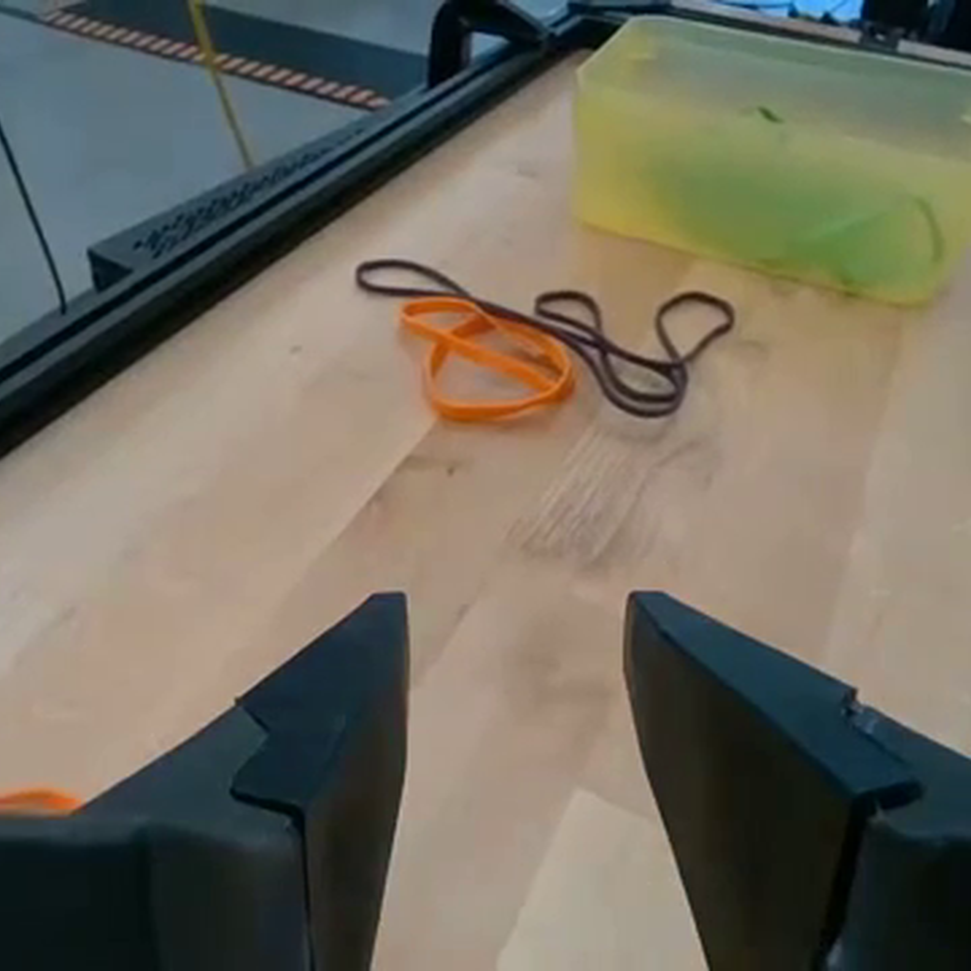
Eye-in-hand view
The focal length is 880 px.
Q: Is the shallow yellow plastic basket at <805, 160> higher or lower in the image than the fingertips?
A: The shallow yellow plastic basket at <805, 160> is higher in the image.
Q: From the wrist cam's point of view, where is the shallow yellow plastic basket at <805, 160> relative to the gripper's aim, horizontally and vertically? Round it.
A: 14 centimeters right and 6 centimeters up should do it.
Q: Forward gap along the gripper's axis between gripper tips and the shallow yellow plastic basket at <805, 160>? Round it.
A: 30 centimeters along the approach axis.
